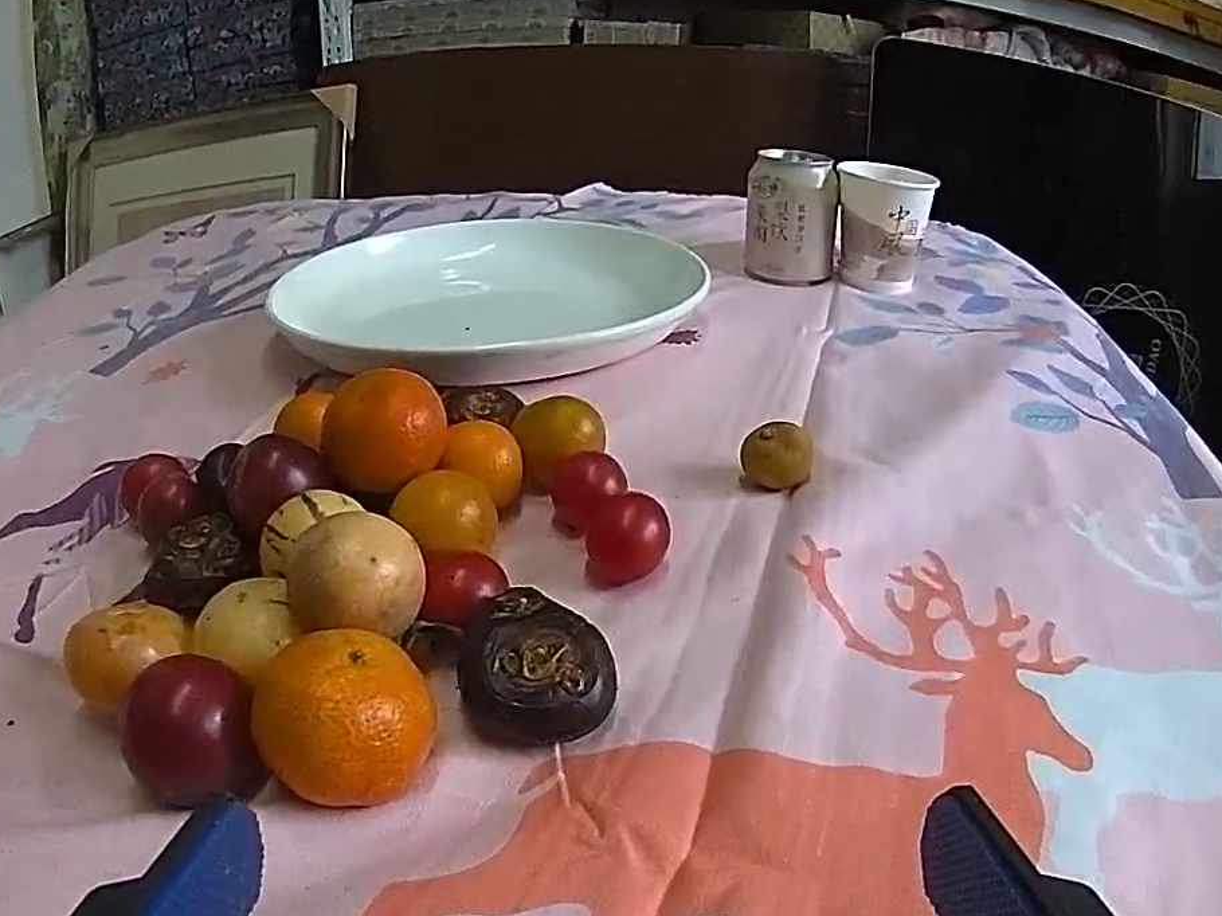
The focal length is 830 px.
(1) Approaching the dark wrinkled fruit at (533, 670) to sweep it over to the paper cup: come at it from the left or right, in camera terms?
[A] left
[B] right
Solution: A
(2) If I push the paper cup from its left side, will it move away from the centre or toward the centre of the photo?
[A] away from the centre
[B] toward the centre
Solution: A
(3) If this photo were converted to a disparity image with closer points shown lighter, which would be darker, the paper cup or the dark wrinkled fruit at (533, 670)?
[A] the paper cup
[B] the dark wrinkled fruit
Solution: A
